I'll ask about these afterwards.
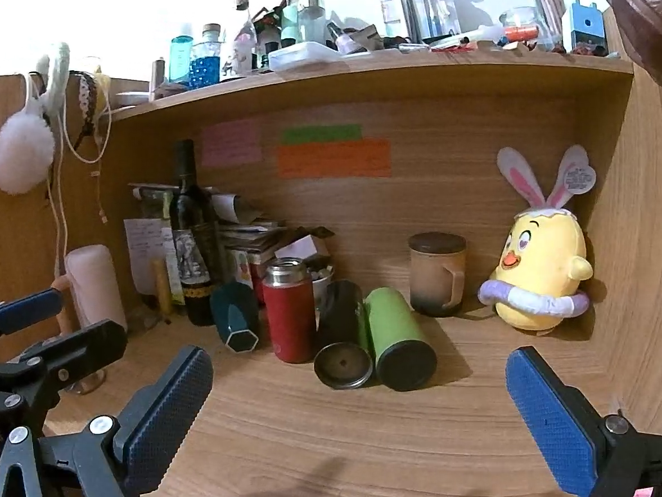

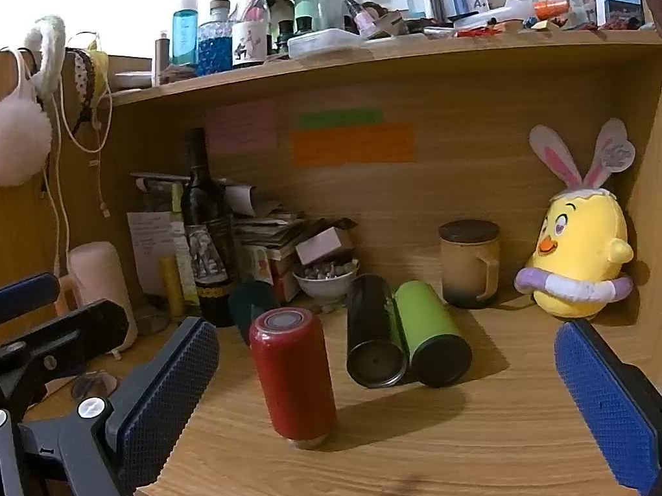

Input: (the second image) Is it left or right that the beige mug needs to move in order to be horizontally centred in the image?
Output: left
